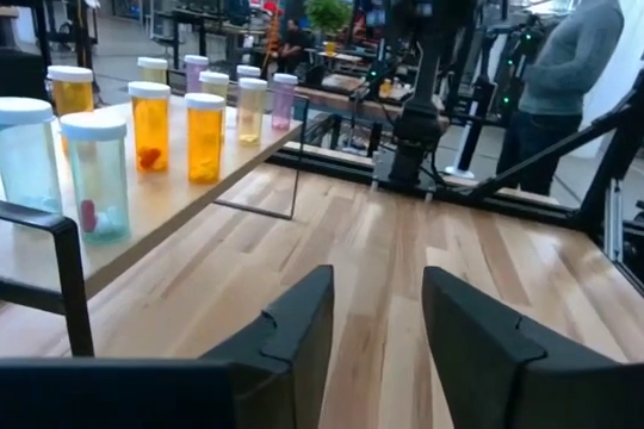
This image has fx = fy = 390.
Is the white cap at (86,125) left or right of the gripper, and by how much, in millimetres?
124 millimetres to the left
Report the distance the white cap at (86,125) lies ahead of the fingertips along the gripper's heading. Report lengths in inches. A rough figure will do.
3 inches
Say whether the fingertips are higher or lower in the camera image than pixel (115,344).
higher
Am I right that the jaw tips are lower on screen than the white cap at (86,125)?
yes
